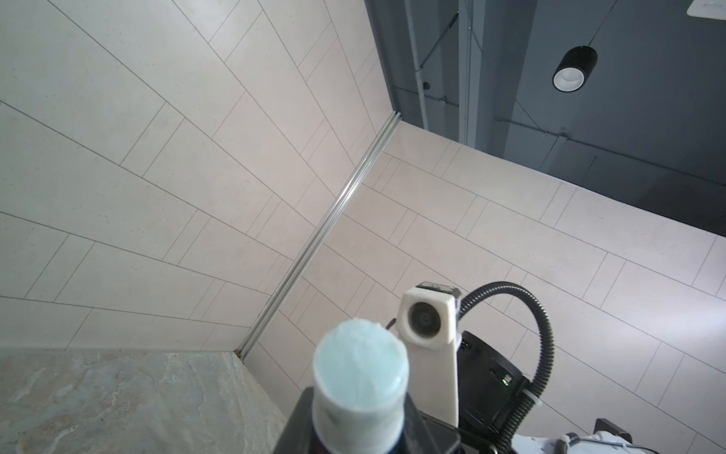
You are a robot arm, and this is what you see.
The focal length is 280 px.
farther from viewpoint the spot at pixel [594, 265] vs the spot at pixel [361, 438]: spot at pixel [594, 265]
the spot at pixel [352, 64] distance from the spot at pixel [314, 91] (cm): 14.8
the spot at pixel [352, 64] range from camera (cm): 78.1
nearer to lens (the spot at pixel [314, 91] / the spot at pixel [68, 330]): spot at pixel [68, 330]
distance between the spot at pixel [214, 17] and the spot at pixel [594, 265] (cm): 96.6
